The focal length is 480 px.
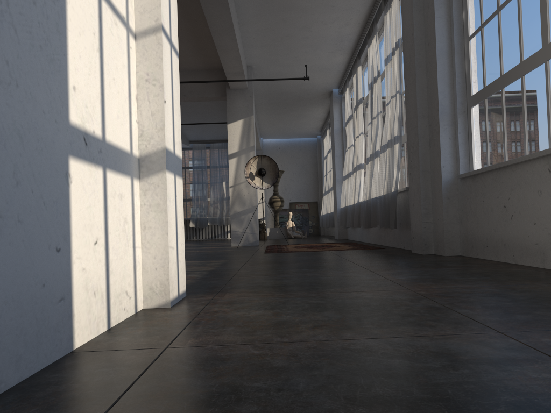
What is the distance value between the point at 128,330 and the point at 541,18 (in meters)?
3.68

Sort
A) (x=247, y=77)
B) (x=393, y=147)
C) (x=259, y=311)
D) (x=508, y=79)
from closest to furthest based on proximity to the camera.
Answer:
(x=259, y=311) < (x=508, y=79) < (x=393, y=147) < (x=247, y=77)

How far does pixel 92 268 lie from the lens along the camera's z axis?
175 centimetres

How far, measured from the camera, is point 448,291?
2547mm

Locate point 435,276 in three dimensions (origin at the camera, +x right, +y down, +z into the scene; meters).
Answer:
(0.96, 0.41, 3.27)

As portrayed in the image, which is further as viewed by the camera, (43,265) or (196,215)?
(196,215)

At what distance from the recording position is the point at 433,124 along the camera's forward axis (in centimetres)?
540

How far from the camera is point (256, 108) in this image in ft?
47.0

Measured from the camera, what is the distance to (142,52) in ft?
7.84

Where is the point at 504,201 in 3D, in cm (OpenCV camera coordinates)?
(181, -13, 413)

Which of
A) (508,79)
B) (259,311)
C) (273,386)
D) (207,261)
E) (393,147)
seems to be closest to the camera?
(273,386)

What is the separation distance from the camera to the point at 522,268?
11.9 ft

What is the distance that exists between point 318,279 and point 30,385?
2.28m

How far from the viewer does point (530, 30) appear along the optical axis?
3.83 metres

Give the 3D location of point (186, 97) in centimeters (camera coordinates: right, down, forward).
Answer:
(-244, -267, 1065)

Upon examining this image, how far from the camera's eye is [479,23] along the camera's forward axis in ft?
15.7

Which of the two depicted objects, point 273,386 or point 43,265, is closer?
point 273,386

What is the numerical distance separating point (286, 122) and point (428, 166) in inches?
446

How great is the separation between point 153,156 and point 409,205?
4.71 metres

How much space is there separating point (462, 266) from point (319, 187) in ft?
50.2

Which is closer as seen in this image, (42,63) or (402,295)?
(42,63)

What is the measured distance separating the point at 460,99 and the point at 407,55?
1.13 m

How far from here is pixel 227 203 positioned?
18880 millimetres
